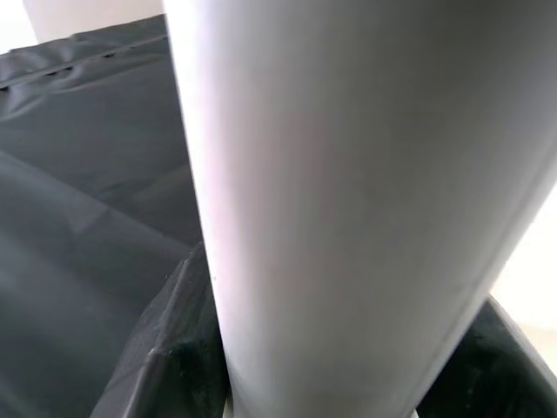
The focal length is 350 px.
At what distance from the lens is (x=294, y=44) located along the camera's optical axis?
0.133 ft

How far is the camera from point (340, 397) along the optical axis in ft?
0.192

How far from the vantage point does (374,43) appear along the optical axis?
0.039 m

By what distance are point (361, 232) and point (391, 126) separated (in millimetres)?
16

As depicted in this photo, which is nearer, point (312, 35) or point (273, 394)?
point (312, 35)

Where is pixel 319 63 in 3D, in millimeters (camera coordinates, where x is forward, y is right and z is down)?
(41, 5, -17)

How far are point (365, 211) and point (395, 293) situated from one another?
0.016 m

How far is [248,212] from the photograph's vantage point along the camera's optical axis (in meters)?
0.053

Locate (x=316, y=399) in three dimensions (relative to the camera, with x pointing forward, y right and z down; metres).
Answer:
(0.059, 0.007, 0.033)

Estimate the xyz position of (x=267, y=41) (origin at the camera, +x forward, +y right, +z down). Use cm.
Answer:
(4.1, -0.1, -2.0)

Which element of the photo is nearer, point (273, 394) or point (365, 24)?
point (365, 24)

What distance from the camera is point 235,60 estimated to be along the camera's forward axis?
4.4 cm

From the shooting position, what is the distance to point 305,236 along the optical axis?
0.169ft

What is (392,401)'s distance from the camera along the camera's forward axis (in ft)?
0.198

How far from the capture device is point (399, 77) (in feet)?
0.133

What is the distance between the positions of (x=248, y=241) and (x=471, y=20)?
40mm

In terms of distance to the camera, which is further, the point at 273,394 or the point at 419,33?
the point at 273,394

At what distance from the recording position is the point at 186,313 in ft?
0.200

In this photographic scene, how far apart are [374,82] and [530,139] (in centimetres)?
2.3

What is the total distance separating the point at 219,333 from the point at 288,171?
0.033 m

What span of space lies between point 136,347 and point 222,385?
0.056 feet
